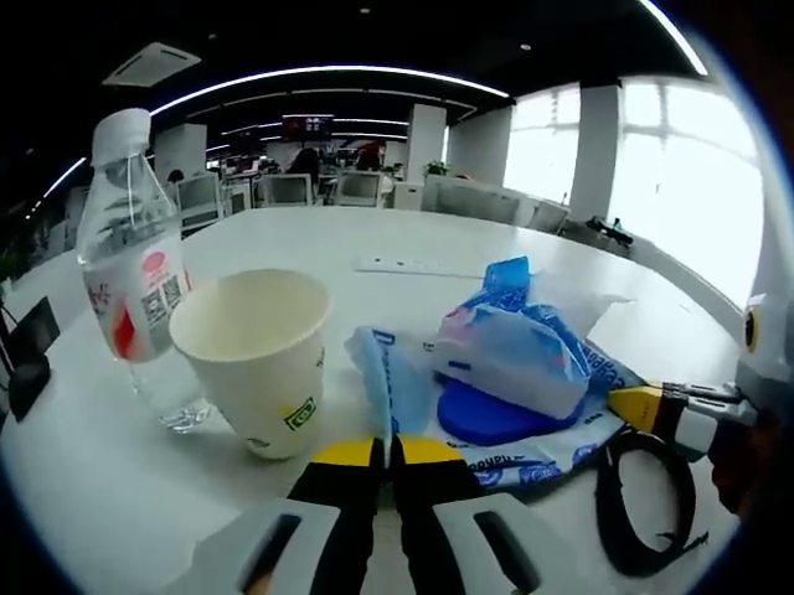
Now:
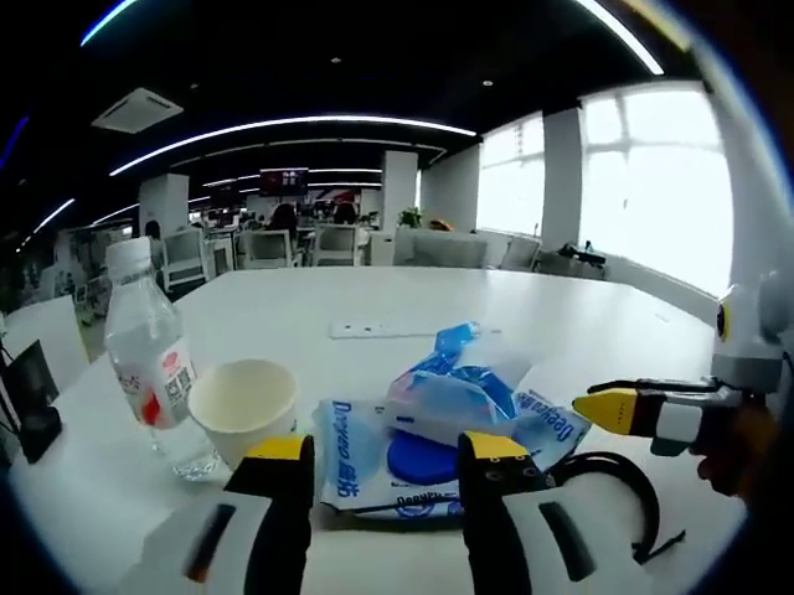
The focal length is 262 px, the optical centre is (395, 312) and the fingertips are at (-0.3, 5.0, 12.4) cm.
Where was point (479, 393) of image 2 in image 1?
[555, 339]
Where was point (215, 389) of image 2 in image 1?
[212, 306]
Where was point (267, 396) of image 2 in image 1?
[287, 311]
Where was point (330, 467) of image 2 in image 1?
[375, 414]
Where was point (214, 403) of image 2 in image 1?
[209, 324]
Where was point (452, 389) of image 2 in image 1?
[521, 332]
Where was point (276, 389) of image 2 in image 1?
[300, 304]
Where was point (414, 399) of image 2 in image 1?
[473, 341]
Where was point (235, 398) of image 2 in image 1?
[242, 316]
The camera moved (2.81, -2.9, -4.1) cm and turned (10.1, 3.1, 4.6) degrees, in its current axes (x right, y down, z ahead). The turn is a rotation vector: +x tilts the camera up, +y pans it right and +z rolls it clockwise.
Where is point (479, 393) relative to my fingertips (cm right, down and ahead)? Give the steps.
Match in image 1: (555, 339)
Lens distortion: too large to triangulate
Estimated depth ~ 17.1 cm
Right of the camera ~ 5.9 cm
Down from the camera ~ 5.7 cm
Offset = (right, down, depth) - fingertips = (5.9, 5.7, 17.1) - (-0.3, 5.0, 12.4) = (6.2, 0.7, 4.7) cm
Between the fingers? no
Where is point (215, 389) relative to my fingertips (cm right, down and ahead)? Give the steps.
Match in image 1: (212, 306)
Lens distortion: too large to triangulate
Estimated depth ~ 13.7 cm
Right of the camera ~ -11.8 cm
Down from the camera ~ 5.1 cm
Offset = (right, down, depth) - fingertips = (-11.8, 5.1, 13.7) - (-0.3, 5.0, 12.4) = (-11.5, 0.1, 1.3) cm
Between the fingers? no
